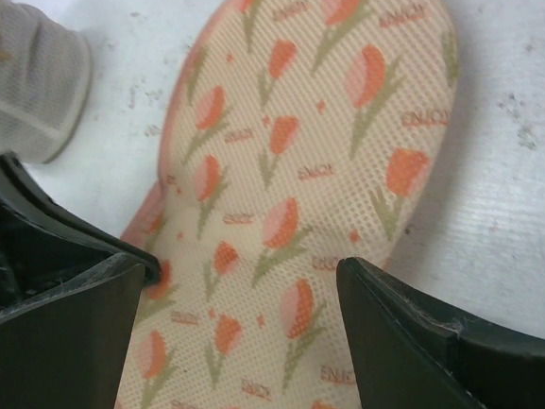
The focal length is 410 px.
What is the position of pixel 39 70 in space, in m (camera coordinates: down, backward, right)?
(-0.133, -0.390, -0.230)

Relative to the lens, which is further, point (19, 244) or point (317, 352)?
point (19, 244)

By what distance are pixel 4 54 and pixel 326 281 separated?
1.148 ft

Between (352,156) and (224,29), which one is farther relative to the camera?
(224,29)

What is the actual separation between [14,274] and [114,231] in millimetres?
142

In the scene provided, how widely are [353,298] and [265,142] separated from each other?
130mm

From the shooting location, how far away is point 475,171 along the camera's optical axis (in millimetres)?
198

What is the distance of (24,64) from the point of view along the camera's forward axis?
37.5cm

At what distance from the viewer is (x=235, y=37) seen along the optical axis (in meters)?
0.26

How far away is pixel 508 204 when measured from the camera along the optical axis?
0.19 metres

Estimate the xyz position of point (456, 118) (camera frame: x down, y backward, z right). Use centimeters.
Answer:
(-4.2, -20.8, 9.0)

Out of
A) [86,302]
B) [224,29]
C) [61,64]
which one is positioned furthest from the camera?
[61,64]

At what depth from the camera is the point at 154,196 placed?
11.86 inches

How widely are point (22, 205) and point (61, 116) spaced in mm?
235

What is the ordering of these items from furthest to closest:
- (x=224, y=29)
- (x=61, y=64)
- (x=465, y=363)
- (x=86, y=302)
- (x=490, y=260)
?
(x=61, y=64), (x=224, y=29), (x=490, y=260), (x=86, y=302), (x=465, y=363)

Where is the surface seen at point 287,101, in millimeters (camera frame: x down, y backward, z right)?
(-58, -234, 8)

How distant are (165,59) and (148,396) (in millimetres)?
272

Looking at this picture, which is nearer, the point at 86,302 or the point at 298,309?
the point at 86,302

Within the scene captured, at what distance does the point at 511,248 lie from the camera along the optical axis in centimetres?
18.4

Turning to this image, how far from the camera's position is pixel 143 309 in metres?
0.27

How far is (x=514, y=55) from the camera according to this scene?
19.8 centimetres

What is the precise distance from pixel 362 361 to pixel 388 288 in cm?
2.7

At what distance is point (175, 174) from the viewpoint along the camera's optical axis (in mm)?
272
